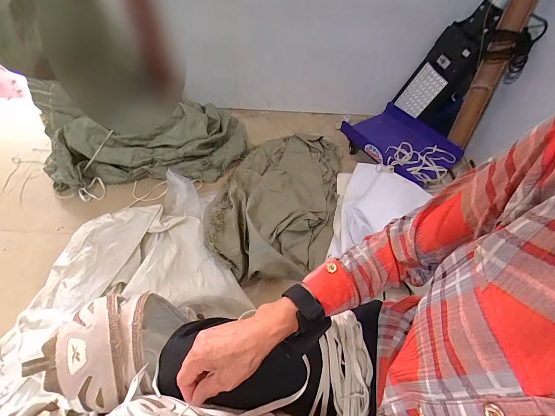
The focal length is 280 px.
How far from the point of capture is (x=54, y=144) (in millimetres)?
1080

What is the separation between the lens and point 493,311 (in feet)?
0.613

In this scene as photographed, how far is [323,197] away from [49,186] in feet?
3.397

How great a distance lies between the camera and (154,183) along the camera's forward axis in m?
1.081

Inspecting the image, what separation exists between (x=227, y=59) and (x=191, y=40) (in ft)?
0.520

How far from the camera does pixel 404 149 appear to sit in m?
1.198

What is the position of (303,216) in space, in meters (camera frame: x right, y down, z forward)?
(0.087, 0.029, 0.922)

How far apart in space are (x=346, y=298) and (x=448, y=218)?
5.61 inches

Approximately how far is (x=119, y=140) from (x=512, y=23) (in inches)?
57.93

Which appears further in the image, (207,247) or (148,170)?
(148,170)

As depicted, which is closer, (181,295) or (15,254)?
(181,295)

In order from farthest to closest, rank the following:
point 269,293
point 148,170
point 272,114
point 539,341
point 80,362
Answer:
point 272,114
point 148,170
point 269,293
point 80,362
point 539,341

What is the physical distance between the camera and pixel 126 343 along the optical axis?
0.364 meters

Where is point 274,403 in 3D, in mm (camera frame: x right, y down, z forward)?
(-4, 252, 360)

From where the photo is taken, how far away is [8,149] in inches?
47.67

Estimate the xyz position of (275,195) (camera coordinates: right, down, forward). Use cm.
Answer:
(-0.8, -4.4, 100.3)

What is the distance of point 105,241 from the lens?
81.9 cm

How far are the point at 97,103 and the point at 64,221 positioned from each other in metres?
0.504

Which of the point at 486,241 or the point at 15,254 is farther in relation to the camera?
the point at 15,254

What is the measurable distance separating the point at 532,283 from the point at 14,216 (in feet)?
4.405

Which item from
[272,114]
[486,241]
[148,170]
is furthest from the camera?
[272,114]

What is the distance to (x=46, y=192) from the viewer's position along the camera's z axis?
103.5cm

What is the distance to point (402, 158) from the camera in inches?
45.59
